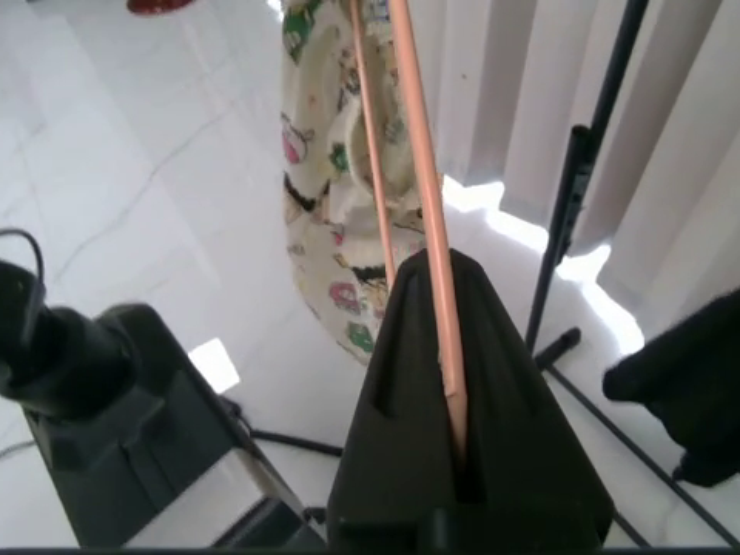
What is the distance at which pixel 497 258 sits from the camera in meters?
1.402

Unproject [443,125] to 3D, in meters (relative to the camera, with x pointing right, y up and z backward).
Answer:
(0.224, 0.461, -1.499)

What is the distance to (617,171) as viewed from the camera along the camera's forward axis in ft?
3.650

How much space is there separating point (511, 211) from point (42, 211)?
155.8 centimetres

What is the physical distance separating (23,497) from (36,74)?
1886 mm

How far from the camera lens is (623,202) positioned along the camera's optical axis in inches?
45.99

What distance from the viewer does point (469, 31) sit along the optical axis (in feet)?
3.983

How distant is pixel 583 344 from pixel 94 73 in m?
2.198

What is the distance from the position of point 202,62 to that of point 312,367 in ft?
4.783

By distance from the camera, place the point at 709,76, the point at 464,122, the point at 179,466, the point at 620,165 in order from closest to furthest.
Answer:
the point at 179,466 < the point at 709,76 < the point at 620,165 < the point at 464,122

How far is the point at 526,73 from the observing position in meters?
1.153

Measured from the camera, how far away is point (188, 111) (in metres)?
1.884

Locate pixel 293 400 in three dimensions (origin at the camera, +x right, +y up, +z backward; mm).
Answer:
(-181, -294, -1210)

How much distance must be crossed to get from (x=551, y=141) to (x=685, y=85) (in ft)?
1.171

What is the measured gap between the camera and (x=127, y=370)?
1.492ft

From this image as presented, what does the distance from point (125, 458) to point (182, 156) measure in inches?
59.57

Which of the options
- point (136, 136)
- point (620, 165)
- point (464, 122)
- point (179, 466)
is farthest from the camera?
point (136, 136)

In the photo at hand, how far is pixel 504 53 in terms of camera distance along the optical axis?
3.872 feet

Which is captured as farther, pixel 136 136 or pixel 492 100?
pixel 136 136

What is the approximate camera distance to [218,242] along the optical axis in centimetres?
151.1

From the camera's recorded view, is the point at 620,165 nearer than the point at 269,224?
Yes

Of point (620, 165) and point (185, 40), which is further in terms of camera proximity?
point (185, 40)

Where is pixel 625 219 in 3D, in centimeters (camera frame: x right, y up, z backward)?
(60.0, 13.6, -113.8)
